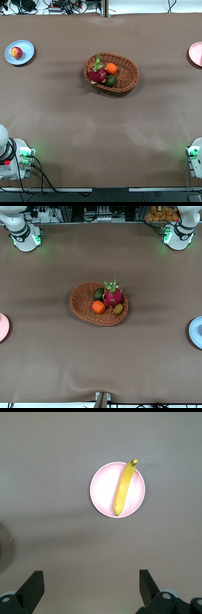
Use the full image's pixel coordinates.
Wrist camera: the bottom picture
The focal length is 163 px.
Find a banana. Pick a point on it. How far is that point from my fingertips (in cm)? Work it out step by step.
Where the fingertips would meet: at (91, 572), depth ≈ 16.4 cm
Banana: at (124, 487), depth ≈ 55.6 cm
Ahead = object depth - fingertip depth = 55.6 - 16.4 = 39.2 cm
Right of the fingertips ≈ 8.5 cm
Down from the fingertips ≈ -14.7 cm
Straight-line distance = √(ahead² + right² + down²) = √(39.2² + 8.5² + (-14.7)²) = 42.7 cm
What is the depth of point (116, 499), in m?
0.559
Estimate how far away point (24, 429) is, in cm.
56.2
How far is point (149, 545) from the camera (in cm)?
63.8
